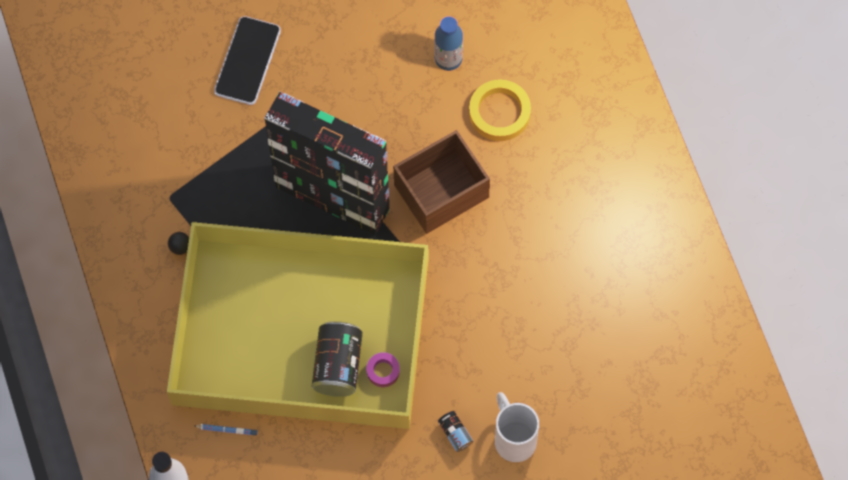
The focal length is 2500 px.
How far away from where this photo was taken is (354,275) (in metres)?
4.241

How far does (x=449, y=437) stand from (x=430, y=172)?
0.482 m

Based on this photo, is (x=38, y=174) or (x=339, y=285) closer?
(x=339, y=285)

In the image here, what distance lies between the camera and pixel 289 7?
4422mm

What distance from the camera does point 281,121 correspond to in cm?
401.2

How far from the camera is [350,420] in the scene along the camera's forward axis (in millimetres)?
4138

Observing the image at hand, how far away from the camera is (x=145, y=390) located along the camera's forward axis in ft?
13.696

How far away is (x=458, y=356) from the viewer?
4.192 metres

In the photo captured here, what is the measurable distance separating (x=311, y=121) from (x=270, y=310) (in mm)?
381

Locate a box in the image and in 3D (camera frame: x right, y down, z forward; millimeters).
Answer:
[328, 162], at (-155, -126, 4058)

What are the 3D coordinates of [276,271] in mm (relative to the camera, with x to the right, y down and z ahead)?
(-251, 54, 4244)

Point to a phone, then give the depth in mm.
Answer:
(247,60), 4378 mm

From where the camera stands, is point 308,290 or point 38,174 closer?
point 308,290

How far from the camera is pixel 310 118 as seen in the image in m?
4.014

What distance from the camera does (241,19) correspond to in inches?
173.45

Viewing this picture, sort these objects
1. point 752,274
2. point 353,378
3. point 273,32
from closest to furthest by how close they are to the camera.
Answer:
point 353,378 → point 273,32 → point 752,274

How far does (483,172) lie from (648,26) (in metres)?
1.072

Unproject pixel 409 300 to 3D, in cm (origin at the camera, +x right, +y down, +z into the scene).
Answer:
(-2.5, 10.2, 422.5)

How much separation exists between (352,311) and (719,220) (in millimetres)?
1082
